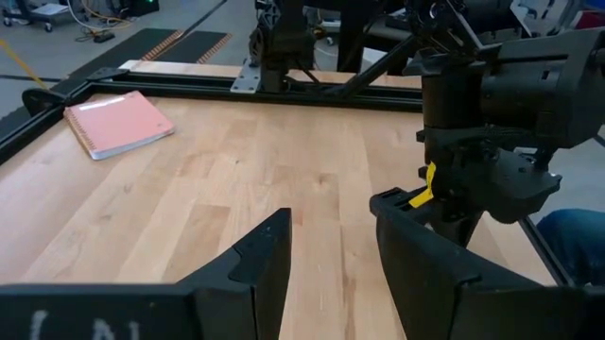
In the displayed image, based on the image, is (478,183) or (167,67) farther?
(167,67)

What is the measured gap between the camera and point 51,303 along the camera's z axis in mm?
35

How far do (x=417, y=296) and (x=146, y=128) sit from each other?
0.534 metres

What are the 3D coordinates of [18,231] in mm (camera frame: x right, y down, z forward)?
(-333, 69, 353)

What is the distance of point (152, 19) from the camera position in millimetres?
3887

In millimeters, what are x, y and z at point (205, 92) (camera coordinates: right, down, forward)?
(-198, -162, 609)

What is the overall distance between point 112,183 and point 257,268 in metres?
0.440

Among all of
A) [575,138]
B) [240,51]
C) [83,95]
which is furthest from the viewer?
[240,51]

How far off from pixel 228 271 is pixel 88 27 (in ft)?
14.637

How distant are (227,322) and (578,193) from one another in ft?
7.325

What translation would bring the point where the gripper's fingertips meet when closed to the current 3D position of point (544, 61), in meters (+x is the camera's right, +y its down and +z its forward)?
(0.153, -0.095, 0.096)

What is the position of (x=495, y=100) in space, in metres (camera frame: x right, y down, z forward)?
(0.144, -0.054, 0.228)

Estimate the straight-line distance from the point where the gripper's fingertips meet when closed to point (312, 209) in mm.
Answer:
293

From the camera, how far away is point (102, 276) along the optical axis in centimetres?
31.6

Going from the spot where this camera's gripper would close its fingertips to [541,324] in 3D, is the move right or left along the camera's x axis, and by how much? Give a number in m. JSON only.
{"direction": "right", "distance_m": 0.021}

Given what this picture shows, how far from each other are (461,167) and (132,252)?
35.2cm

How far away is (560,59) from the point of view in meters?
0.201

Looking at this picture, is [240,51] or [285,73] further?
[240,51]

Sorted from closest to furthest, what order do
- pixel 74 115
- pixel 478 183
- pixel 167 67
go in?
pixel 478 183 < pixel 74 115 < pixel 167 67

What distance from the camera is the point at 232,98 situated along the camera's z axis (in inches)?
24.08

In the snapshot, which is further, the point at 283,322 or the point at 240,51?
the point at 240,51

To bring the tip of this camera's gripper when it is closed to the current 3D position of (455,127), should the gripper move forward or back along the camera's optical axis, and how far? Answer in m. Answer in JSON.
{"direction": "forward", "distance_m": 0.158}

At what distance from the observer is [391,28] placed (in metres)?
0.809

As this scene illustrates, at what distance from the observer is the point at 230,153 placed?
1.587 feet

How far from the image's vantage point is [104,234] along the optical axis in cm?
35.6

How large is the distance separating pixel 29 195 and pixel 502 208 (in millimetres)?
547

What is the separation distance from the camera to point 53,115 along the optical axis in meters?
0.524
